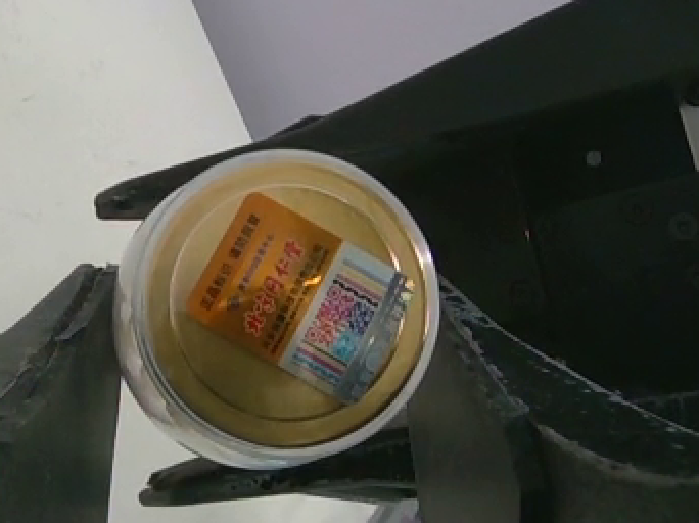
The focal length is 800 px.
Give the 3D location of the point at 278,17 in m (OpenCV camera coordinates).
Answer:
(-0.065, -0.225, 0.718)

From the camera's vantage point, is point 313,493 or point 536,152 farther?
point 536,152

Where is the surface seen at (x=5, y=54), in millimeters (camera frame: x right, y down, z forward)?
(-196, -118, 430)

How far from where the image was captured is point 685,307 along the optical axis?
0.17 meters

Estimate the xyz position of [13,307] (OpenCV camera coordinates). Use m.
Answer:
(-0.160, 0.022, 0.370)

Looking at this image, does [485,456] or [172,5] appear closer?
[485,456]

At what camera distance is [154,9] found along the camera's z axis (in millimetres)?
620

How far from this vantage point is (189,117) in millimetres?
605

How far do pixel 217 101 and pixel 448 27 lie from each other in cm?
20.7

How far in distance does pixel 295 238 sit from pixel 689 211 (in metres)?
0.10

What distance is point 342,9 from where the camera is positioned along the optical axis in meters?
0.70

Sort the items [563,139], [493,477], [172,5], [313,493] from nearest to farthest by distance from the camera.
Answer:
1. [493,477]
2. [313,493]
3. [563,139]
4. [172,5]

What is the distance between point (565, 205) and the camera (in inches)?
7.06

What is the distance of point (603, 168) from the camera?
179 millimetres

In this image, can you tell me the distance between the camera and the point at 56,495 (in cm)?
8.1

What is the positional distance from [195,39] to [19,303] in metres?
0.36

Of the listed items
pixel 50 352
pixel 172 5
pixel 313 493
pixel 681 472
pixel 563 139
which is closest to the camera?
pixel 681 472

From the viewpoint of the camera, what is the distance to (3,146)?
0.40m

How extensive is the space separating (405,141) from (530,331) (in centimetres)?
5.6

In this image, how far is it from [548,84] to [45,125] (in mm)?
358

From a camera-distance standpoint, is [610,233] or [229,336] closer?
[229,336]

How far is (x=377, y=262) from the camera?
10.4cm

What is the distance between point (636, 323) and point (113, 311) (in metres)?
0.11
